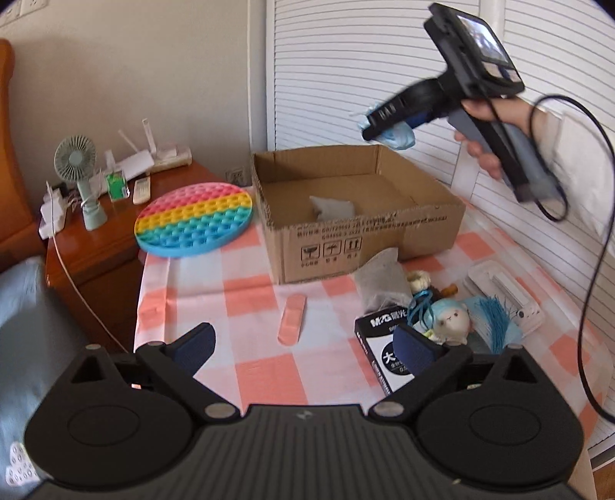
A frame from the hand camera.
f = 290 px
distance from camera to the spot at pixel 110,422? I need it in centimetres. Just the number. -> 4.7
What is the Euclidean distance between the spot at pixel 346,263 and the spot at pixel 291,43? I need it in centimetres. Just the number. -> 80.7
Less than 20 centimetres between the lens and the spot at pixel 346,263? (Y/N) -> N
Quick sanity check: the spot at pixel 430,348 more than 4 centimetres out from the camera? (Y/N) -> Y
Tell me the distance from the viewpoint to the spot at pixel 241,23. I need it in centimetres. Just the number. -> 72.6
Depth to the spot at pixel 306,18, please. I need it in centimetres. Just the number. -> 63.7
